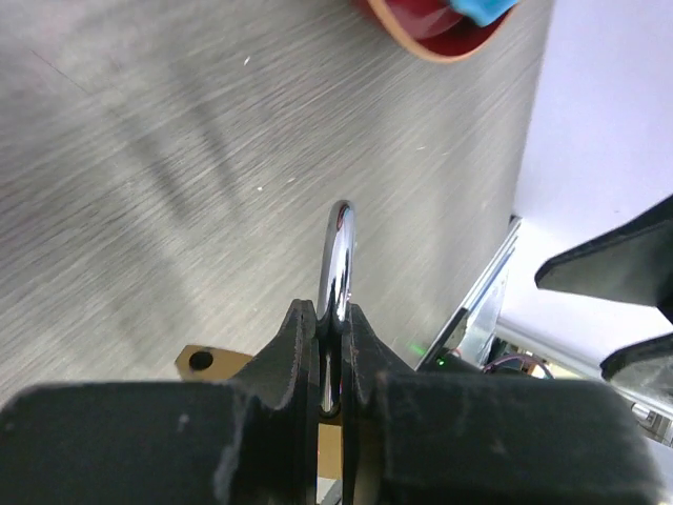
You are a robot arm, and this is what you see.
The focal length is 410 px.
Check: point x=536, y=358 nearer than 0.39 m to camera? No
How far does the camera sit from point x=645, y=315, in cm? 68.2
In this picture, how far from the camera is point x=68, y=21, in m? 0.117
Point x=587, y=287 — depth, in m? 0.185
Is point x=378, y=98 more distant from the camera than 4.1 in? Yes
